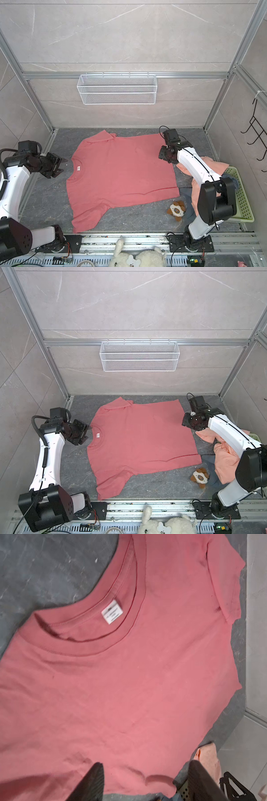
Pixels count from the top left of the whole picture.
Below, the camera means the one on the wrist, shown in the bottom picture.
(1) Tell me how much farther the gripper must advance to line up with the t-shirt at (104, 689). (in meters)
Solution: 0.188 m in the pointing direction.
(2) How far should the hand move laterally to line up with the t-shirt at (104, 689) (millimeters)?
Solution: Maybe 70 mm left.
